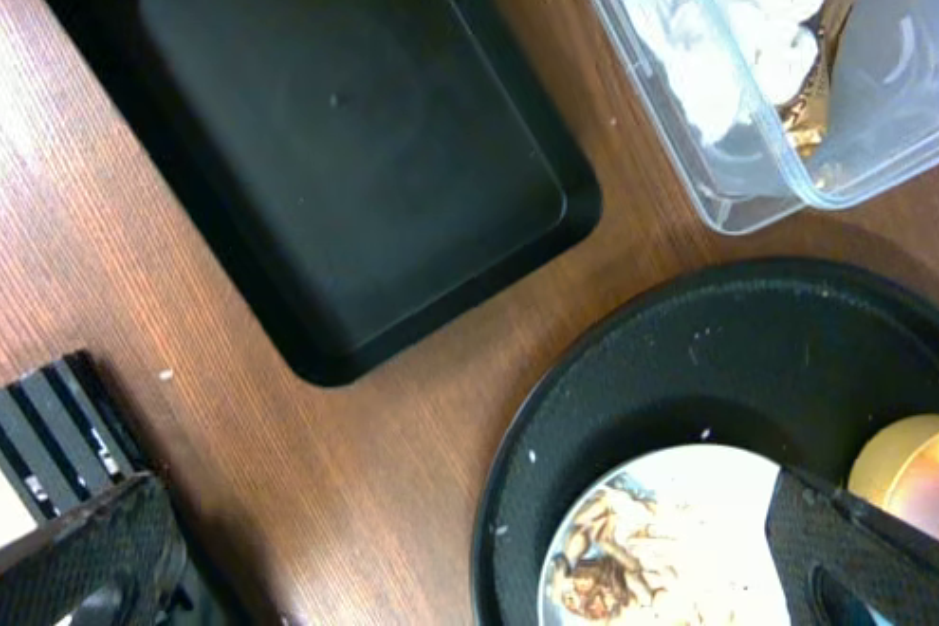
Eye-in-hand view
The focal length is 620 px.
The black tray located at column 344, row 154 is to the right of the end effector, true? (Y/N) N.
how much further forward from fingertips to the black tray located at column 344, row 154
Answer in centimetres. 26.8 cm.
